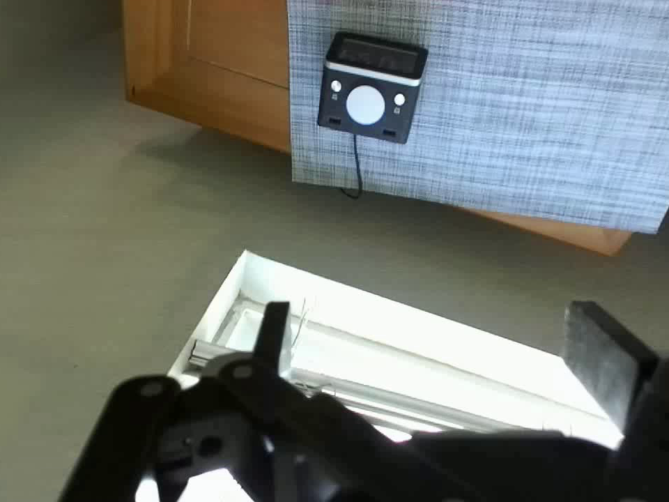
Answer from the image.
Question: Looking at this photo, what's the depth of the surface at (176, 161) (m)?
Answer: 0.714m

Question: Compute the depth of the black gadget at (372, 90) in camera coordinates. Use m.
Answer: 0.510m

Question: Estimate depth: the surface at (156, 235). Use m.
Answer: 0.605m

